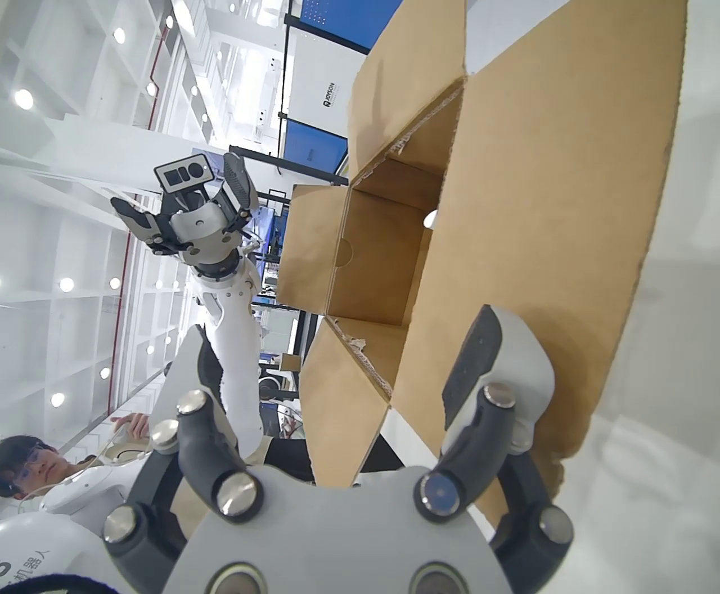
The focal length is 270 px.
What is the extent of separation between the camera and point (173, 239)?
29.0 cm

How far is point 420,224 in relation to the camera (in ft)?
1.642

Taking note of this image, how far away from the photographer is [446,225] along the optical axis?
0.570 feet

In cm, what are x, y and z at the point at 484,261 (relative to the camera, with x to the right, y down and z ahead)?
(7.0, -1.8, 14.3)

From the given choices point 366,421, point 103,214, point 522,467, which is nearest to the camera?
point 522,467

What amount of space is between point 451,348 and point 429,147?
208 mm

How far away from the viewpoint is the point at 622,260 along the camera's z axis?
0.290 feet

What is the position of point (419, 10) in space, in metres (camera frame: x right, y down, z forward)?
(0.055, -0.237, 0.205)

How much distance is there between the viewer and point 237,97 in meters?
5.032

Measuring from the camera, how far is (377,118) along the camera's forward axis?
31.0cm

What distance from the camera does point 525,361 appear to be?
0.255 feet

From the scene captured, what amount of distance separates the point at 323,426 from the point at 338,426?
3.8 centimetres

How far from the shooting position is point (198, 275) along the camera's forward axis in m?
0.377

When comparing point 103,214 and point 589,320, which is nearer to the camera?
point 589,320

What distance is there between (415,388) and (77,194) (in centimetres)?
527.3

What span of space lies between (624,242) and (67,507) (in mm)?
626

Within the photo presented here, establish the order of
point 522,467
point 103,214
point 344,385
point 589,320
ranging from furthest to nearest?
point 103,214
point 344,385
point 589,320
point 522,467

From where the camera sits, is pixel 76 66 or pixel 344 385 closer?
pixel 344 385

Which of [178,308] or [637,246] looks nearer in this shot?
[637,246]

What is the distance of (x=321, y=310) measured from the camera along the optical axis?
49.3 cm

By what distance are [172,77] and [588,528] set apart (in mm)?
6649

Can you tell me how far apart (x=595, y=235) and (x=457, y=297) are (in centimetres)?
7.3

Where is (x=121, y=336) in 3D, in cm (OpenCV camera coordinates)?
(-398.1, 70.1, 451.7)
